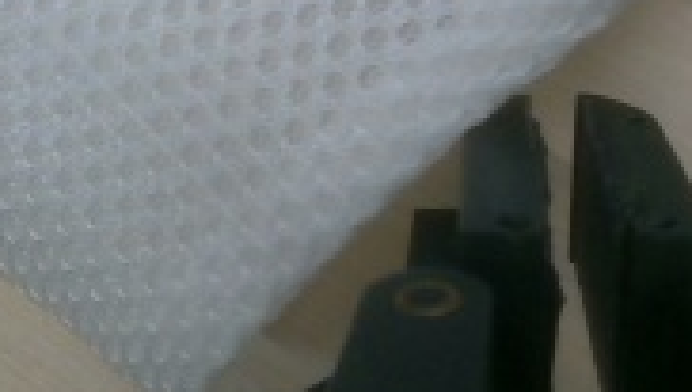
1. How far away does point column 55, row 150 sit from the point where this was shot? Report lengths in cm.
9.8 cm.
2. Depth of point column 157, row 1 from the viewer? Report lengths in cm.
10.4 cm.
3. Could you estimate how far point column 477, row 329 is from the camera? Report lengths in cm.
6.5 cm.
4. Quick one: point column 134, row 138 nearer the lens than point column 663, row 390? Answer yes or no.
No.
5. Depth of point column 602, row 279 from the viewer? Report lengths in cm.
7.9 cm.
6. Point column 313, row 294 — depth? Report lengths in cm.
11.6 cm.
